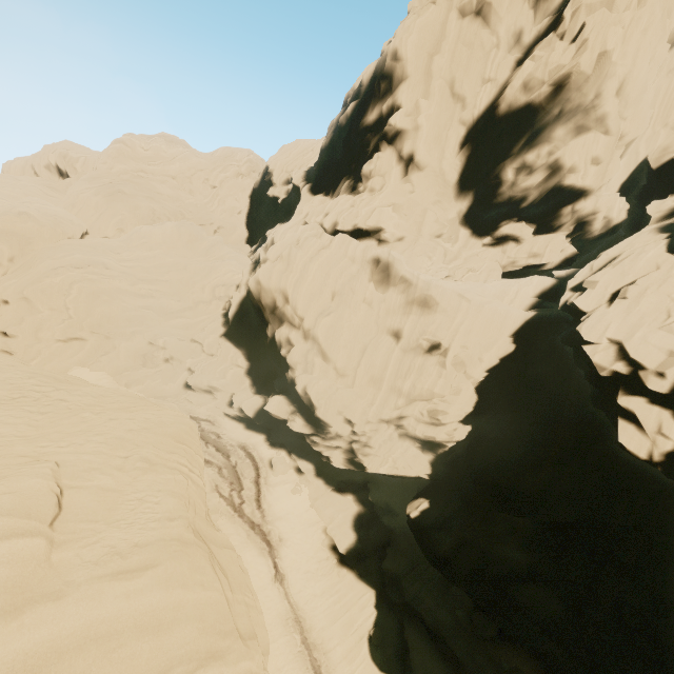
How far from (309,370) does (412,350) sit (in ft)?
23.4

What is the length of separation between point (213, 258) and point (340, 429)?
2627 centimetres

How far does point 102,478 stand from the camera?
10930 millimetres

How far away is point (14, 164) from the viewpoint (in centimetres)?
4925

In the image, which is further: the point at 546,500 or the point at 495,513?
the point at 495,513

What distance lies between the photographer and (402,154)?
23984mm

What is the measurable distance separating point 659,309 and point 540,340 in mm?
5671

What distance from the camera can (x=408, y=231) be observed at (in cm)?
2516

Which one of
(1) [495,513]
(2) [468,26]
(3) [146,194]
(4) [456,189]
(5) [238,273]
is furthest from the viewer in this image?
(3) [146,194]

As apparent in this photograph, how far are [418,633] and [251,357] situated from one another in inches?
875

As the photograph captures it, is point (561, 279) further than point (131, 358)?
No

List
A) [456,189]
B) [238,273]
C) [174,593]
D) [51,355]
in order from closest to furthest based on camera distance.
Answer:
[174,593], [456,189], [51,355], [238,273]

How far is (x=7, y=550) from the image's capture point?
7645 millimetres

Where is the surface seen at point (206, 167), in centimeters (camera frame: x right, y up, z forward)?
(-1935, 2514, 5012)

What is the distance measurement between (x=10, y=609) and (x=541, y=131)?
111ft

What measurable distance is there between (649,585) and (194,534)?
1622 centimetres

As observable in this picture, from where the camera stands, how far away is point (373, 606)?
2006cm

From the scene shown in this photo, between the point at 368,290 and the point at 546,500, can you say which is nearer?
the point at 546,500

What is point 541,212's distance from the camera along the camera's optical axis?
1144 inches

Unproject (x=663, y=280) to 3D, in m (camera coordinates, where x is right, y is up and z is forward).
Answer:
(16.30, 2.81, 16.80)

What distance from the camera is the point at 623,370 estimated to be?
1413 centimetres

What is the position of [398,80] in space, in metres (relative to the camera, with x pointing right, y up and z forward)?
(4.16, 17.32, 22.77)

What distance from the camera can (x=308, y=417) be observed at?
2433 centimetres
